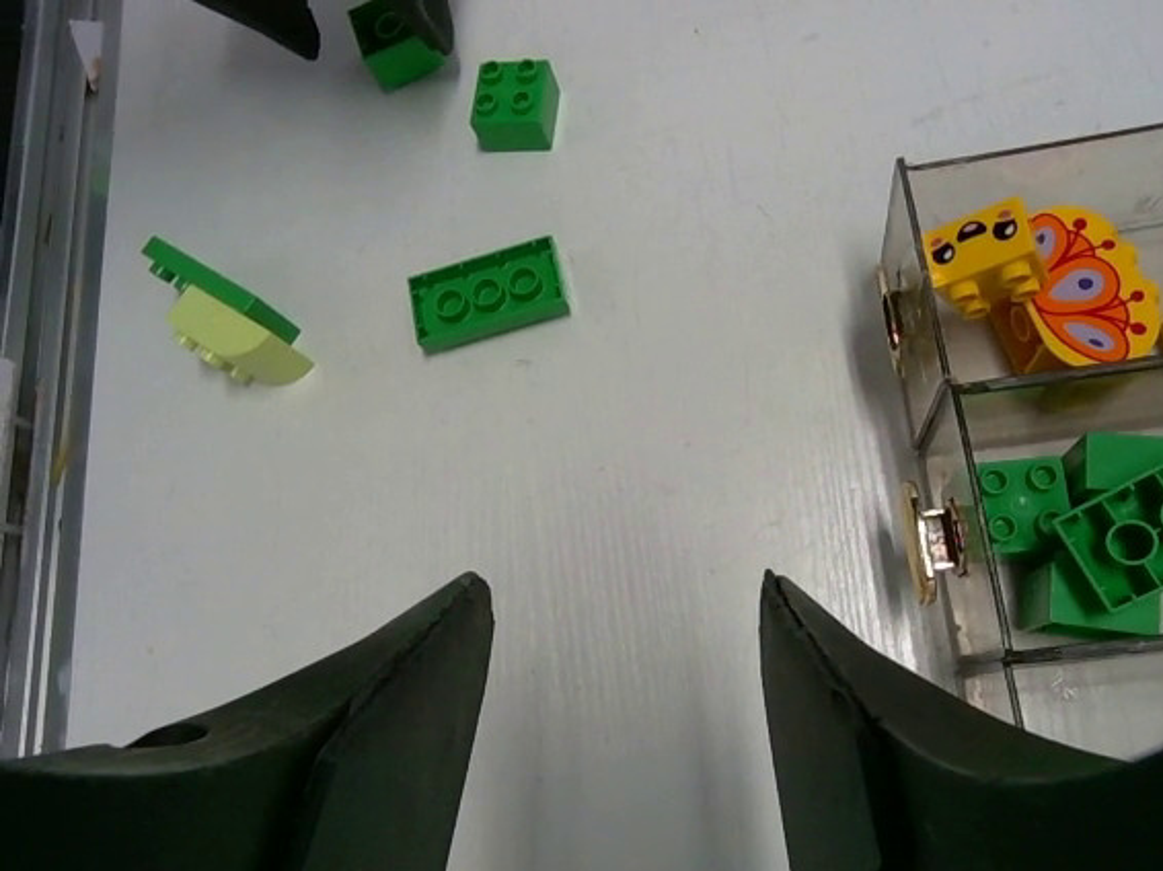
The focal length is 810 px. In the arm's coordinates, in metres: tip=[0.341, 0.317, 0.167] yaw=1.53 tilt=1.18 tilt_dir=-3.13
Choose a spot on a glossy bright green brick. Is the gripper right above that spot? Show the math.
Glossy bright green brick: at (514, 114)
Spot straight below the gripper: (693, 668)
Error right in the picture ≈ -0.072 m
Error up in the picture ≈ 0.229 m
Picture right, in the arm's axes = (cos(yaw), sin(yaw)) = (cos(1.53), sin(1.53)) = (0.041, 0.999)
Picture up, in the arm's axes = (-sin(yaw), cos(yaw)) = (-0.999, 0.041)
Move = error right × picture right + error up × picture up = -0.072 × (0.041, 0.999) + 0.229 × (-0.999, 0.041) = (-0.232, -0.063) m
New position = tip + move = (0.341, 0.317) + (-0.232, -0.063) = (0.109, 0.254) m
Length of the move = √((-0.232)² + (-0.063)²) = 0.240 m
Lined up (within 0.02 m)? 0.240 ≥ 0.02, so no
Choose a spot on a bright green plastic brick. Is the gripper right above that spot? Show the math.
Bright green plastic brick: at (508, 288)
Spot straight below the gripper: (693, 668)
Error right in the picture ≈ -0.075 m
Error up in the picture ≈ 0.154 m
Picture right, in the arm's axes = (cos(yaw), sin(yaw)) = (cos(1.53), sin(1.53)) = (0.041, 0.999)
Picture up, in the arm's axes = (-sin(yaw), cos(yaw)) = (-0.999, 0.041)
Move = error right × picture right + error up × picture up = -0.075 × (0.041, 0.999) + 0.154 × (-0.999, 0.041) = (-0.157, -0.069) m
New position = tip + move = (0.341, 0.317) + (-0.157, -0.069) = (0.184, 0.248) m
Length of the move = √((-0.157)² + (-0.069)²) = 0.171 m
Lined up (within 0.02 m)? 0.171 ≥ 0.02, so no
